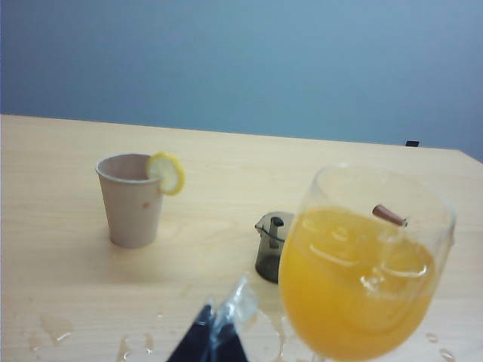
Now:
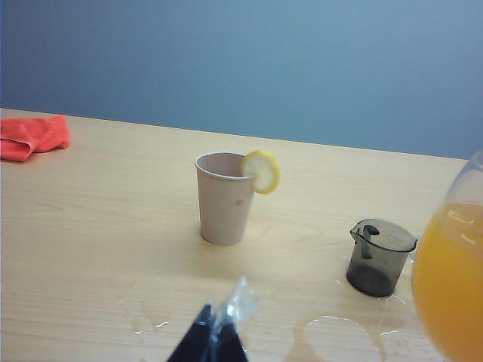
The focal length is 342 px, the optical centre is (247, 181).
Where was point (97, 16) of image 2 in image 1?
out of view
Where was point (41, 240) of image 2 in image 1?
out of view
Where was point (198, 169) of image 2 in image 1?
[100, 175]
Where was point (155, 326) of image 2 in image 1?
[55, 341]
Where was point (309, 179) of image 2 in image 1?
[227, 171]
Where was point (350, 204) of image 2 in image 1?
[265, 194]
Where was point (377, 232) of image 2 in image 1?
[282, 223]
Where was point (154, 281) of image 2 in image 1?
[56, 294]
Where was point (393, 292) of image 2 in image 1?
hidden
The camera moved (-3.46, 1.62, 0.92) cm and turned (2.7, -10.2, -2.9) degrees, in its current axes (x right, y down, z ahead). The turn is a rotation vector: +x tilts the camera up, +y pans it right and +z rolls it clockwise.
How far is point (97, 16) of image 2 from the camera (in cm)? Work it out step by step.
In image 1: out of view, so can't triangulate
Depth ≈ 68.0 cm
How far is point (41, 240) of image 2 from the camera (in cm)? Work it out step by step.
In image 1: out of view, so can't triangulate
Depth ≈ 37.4 cm
